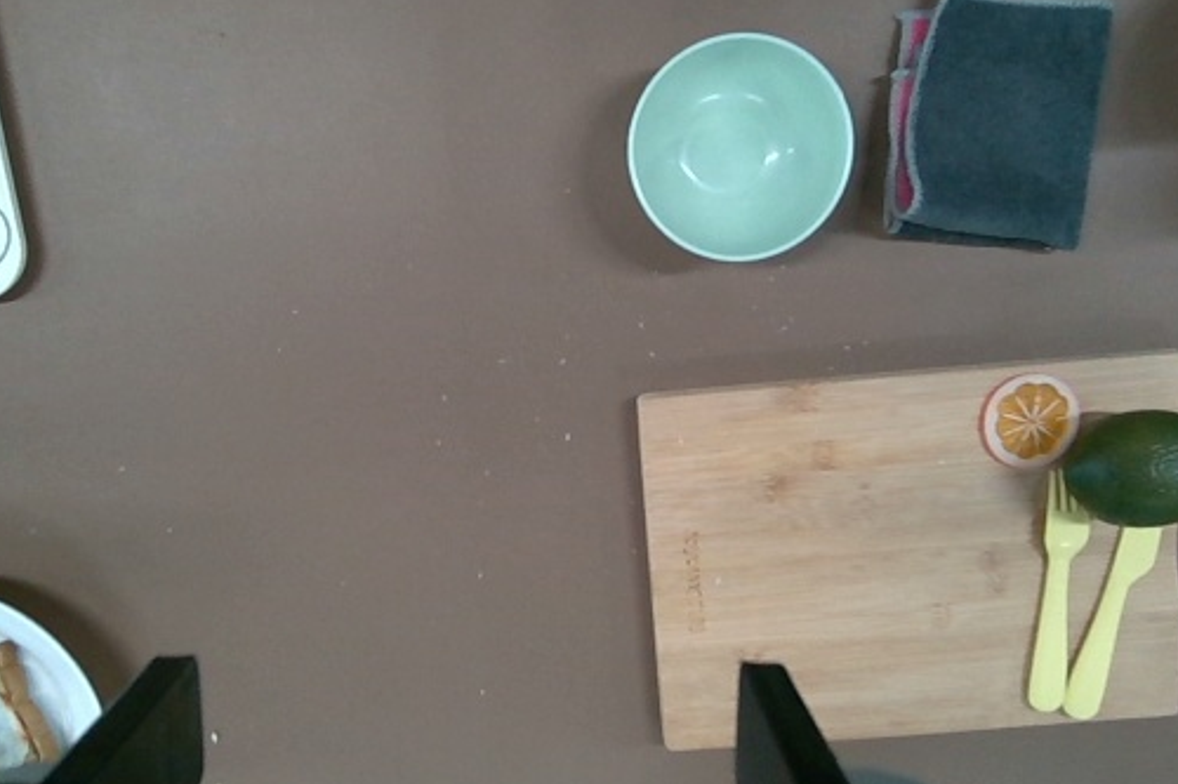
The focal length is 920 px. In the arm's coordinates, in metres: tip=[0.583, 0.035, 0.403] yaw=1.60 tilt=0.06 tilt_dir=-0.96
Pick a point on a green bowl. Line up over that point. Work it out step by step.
Green bowl: pixel (738, 142)
Where the gripper would land: (548, 351)
Offset right in the image ≈ 0.110 m
Offset up in the image ≈ 0.124 m
Image right, in the arm's axes = (cos(yaw), sin(yaw)) = (cos(1.60), sin(1.60)) = (-0.029, 1.000)
Image up, in the arm's axes = (-sin(yaw), cos(yaw)) = (-1.000, -0.029)
Move = offset right × image right + offset up × image up = 0.110 × (-0.029, 1.000) + 0.124 × (-1.000, -0.029) = (-0.127, 0.106) m
Target = tip + move = (0.583, 0.035) + (-0.127, 0.106) = (0.456, 0.141) m
Length of the move = √((-0.127)² + 0.106²) = 0.165 m
Lined up before the move (within 0.02 m)? 0.165 ≥ 0.02, so no
